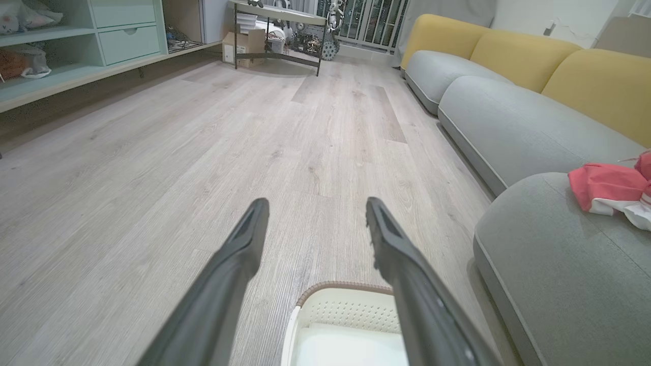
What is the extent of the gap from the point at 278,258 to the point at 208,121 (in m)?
0.874

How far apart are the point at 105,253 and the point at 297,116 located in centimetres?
108.7

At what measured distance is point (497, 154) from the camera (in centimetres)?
103.1

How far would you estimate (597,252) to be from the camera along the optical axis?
0.392m

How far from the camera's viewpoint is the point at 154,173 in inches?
33.40

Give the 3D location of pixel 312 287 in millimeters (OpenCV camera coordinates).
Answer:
(-20, 201, 436)

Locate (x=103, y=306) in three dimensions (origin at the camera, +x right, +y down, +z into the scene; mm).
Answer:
(-456, 274, 491)

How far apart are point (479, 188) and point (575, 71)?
1044 millimetres

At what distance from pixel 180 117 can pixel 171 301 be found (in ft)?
3.159

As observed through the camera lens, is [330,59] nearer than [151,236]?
No

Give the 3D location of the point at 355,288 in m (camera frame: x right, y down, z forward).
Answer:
(0.059, 0.212, 0.455)

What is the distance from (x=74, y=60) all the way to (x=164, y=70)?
72.3 cm

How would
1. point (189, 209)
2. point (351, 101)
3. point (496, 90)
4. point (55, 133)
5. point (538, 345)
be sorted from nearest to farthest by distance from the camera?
1. point (538, 345)
2. point (189, 209)
3. point (55, 133)
4. point (496, 90)
5. point (351, 101)

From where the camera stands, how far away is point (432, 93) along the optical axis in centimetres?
185.8

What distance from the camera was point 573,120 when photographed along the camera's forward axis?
97.6 cm

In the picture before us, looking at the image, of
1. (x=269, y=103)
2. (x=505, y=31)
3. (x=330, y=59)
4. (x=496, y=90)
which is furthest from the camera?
(x=330, y=59)

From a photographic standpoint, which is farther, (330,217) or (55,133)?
(55,133)

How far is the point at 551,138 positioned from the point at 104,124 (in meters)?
1.771

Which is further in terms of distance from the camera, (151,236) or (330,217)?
(330,217)

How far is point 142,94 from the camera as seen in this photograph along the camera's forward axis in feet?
4.487

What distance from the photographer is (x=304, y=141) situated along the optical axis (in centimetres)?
122.2

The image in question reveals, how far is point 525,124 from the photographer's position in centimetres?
95.3

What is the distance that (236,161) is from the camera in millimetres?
987
